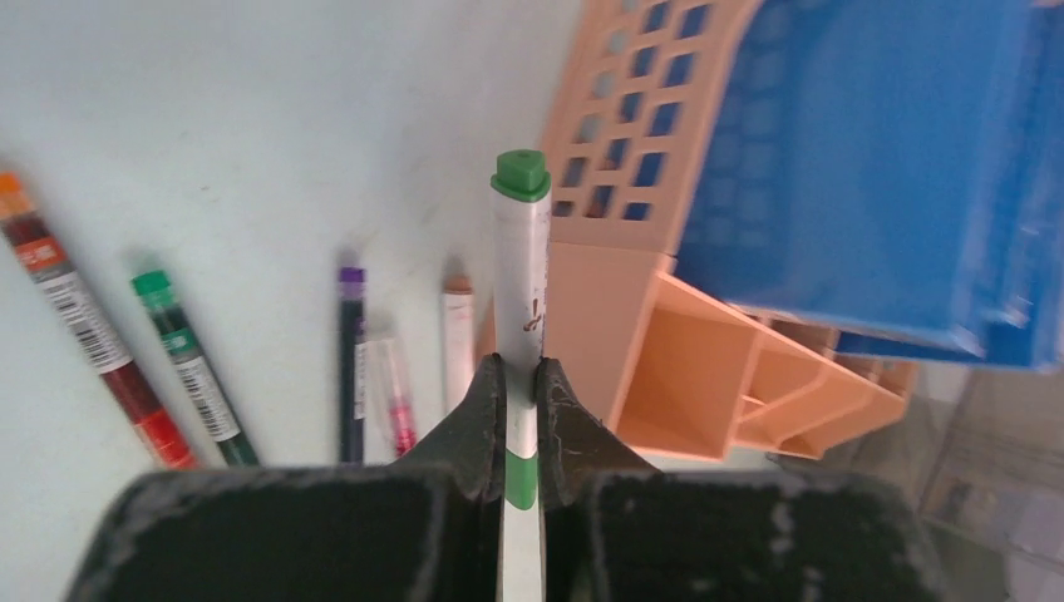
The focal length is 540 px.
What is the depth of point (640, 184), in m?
0.203
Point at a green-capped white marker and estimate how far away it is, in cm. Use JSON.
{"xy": [522, 176], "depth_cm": 10.2}
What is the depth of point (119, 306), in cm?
16.1
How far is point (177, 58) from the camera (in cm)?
16.1
